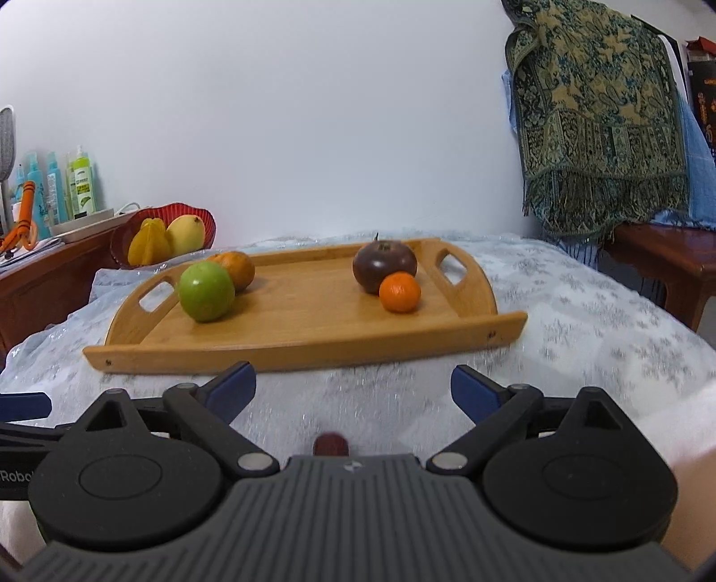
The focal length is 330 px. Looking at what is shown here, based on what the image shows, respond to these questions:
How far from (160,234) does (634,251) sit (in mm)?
885

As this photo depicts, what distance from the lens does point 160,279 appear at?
1.192ft

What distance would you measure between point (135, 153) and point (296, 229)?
1.654 ft

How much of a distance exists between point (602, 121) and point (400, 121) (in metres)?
0.505

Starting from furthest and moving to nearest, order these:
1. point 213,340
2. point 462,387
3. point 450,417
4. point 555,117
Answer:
point 555,117, point 213,340, point 450,417, point 462,387

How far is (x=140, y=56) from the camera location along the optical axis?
600 mm

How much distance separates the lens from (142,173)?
0.719 meters

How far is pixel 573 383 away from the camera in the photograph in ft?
0.643

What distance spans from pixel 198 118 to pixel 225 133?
9.0cm

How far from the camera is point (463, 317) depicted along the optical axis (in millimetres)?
275

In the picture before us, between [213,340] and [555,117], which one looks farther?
[555,117]

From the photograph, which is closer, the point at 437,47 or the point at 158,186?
the point at 437,47

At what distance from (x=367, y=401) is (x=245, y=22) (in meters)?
0.860

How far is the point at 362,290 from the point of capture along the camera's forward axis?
1.151ft

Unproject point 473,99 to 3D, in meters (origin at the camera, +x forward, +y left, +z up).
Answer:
(0.661, -0.279, 0.439)

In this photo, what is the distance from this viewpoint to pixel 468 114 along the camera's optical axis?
0.675 meters

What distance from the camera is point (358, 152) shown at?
714mm

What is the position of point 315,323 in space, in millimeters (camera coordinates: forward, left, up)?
(293, 35, -34)

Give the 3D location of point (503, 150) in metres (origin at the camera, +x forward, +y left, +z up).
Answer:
(0.701, -0.357, 0.327)

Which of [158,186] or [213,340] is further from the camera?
[158,186]

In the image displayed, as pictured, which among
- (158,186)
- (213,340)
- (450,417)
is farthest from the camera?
(158,186)

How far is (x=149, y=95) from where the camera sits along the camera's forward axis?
64.5cm

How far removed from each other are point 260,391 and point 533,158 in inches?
29.01
